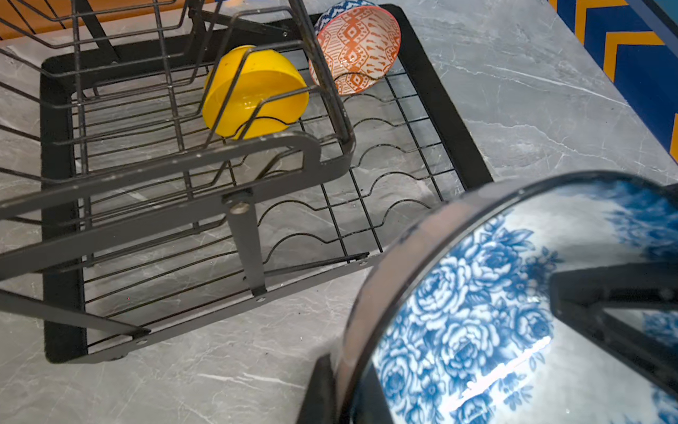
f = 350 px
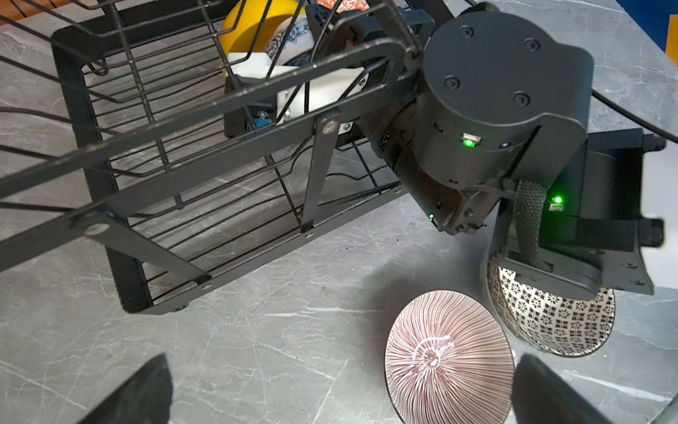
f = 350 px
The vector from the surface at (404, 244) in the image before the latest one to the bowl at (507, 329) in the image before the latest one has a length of 7.5 centimeters.
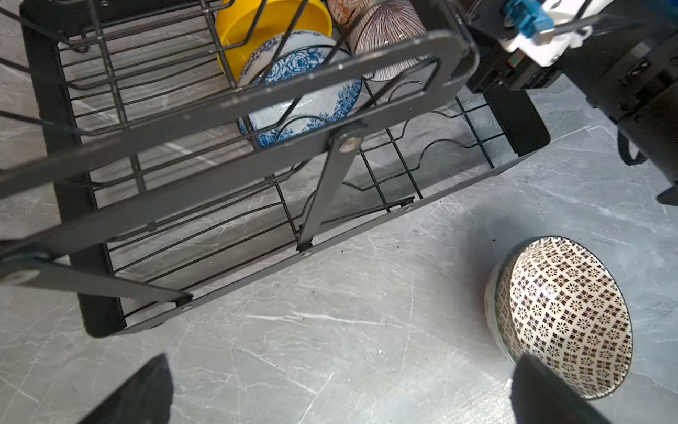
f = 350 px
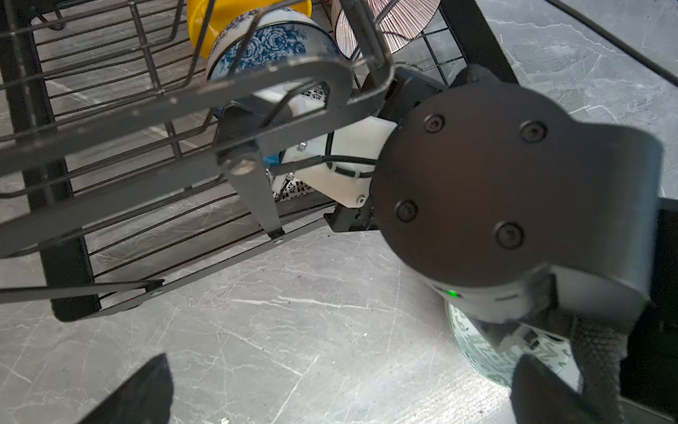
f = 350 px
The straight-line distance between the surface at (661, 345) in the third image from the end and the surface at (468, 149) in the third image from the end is 41.5 centimeters.
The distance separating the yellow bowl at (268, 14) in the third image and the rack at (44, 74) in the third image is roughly 20.3 centimeters.
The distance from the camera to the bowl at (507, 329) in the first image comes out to 14.1 centimeters.
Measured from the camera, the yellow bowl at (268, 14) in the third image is 27.8 centimeters away.
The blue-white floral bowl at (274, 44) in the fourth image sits 24.7 centimeters from the camera.
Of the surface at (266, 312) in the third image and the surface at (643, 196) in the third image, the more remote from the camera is the surface at (643, 196) in the third image.
